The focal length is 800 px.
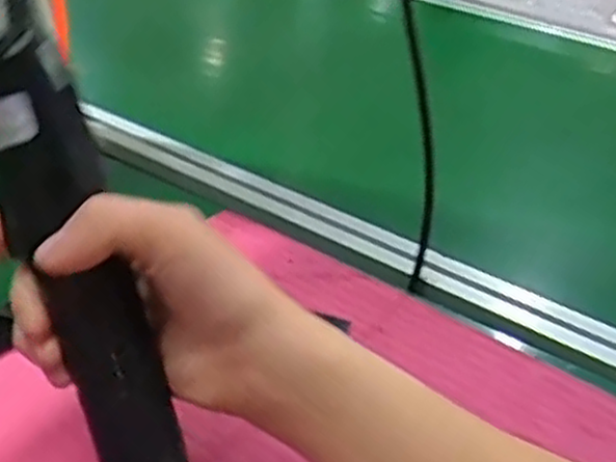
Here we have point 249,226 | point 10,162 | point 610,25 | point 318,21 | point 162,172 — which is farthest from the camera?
point 318,21

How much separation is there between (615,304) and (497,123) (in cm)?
39.6

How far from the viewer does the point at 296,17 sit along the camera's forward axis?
4.848 feet

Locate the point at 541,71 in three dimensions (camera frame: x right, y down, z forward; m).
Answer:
(0.315, -0.216, 1.093)

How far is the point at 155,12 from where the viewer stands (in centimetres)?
162.0

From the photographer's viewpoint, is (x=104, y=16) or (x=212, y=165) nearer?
(x=212, y=165)

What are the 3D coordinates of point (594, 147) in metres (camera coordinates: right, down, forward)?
(0.417, -0.121, 1.183)

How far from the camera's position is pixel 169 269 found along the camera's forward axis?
29.2cm

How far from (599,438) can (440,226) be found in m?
1.009

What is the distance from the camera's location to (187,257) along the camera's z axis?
0.292m

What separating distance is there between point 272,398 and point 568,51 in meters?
0.874

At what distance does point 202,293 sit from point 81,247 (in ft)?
0.152

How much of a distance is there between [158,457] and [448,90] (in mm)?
1026

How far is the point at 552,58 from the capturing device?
3.475ft

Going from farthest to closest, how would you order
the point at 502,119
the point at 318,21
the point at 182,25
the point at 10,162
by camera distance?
the point at 182,25 > the point at 318,21 > the point at 502,119 > the point at 10,162

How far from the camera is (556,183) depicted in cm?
128.5

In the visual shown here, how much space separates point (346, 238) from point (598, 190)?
764 millimetres

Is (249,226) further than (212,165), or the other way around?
(212,165)

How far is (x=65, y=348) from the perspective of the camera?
312 millimetres

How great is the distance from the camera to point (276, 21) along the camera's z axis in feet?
4.976

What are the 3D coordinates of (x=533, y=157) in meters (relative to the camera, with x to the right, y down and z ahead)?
(0.350, -0.115, 1.261)

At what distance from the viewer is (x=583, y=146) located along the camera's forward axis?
119.5cm

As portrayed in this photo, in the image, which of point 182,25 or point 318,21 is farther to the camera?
point 182,25
